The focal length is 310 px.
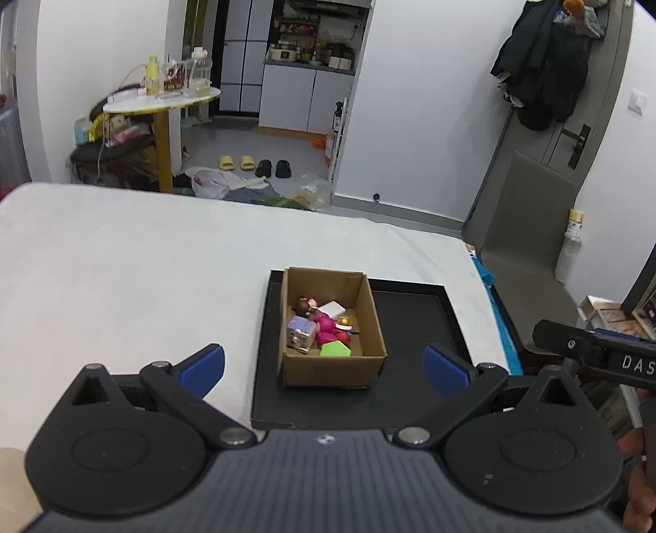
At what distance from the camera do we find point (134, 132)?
121.2 centimetres

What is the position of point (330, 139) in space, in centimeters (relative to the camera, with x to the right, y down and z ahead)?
(4.3, -96.4, 202.8)

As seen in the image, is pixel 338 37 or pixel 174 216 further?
pixel 338 37

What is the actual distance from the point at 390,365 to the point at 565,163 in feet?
3.65

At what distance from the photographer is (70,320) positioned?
0.45 metres

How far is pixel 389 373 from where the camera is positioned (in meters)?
0.50

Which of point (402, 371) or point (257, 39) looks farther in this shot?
point (257, 39)

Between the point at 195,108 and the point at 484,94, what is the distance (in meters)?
2.65

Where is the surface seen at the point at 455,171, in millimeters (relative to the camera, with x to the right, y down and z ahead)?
(745, -594, 1568)

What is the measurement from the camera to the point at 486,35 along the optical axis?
3.308 ft

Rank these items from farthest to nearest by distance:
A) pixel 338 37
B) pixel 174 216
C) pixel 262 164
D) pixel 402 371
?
pixel 338 37, pixel 262 164, pixel 174 216, pixel 402 371

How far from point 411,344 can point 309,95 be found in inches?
94.44

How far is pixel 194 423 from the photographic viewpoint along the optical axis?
0.06 m

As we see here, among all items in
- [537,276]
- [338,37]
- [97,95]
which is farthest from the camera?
[338,37]

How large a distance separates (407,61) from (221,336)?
1.46 metres

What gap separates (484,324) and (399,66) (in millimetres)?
1277

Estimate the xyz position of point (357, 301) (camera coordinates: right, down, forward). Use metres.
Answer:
(0.060, 0.047, 0.565)

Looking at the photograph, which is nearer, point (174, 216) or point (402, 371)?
point (402, 371)

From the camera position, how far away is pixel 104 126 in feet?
3.77

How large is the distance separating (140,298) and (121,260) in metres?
0.14

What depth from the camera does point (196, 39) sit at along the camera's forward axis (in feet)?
7.05

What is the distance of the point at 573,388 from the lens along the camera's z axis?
0.07m

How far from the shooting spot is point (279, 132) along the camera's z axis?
8.241 feet
